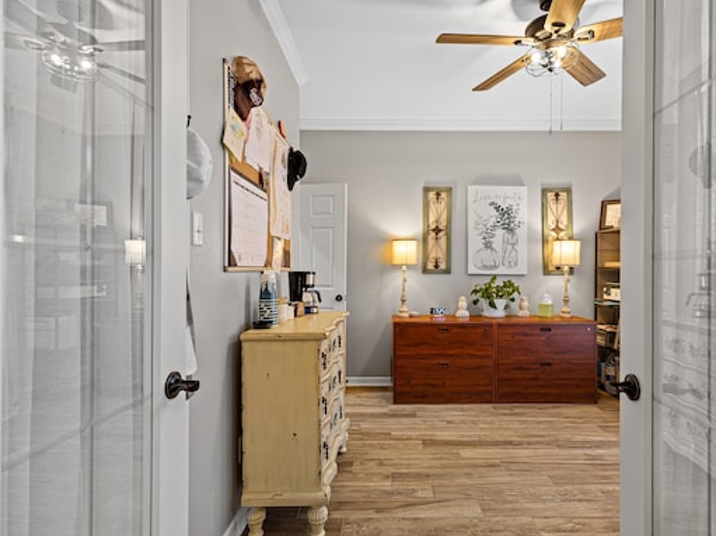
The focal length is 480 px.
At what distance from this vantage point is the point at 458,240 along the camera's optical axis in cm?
487

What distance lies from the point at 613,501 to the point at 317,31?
3324mm

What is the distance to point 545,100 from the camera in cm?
437

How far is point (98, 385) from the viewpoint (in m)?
0.91

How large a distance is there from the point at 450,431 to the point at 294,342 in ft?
6.16

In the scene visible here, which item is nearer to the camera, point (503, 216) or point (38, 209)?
point (38, 209)

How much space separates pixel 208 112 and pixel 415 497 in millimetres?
2098

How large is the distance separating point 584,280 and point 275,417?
3.80 metres

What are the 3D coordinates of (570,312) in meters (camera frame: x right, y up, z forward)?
(2.18, -0.46, 4.77)

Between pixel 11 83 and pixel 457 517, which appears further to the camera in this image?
pixel 457 517

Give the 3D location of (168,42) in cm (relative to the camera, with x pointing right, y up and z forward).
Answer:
(-43, 51, 113)

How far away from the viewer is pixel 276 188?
3.03 metres

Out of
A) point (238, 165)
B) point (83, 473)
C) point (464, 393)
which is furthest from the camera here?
point (464, 393)

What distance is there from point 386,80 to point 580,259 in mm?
2632

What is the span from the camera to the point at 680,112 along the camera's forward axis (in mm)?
918

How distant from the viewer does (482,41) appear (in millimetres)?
2564

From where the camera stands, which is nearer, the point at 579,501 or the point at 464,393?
the point at 579,501

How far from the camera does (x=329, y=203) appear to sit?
4810mm

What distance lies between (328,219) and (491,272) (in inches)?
67.9

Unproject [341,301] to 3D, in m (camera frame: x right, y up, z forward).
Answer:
(-0.16, -0.33, 4.81)

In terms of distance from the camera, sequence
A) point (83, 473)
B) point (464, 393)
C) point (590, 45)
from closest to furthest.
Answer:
1. point (83, 473)
2. point (590, 45)
3. point (464, 393)

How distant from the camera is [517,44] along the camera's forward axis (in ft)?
8.44

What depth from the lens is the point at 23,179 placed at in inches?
28.7
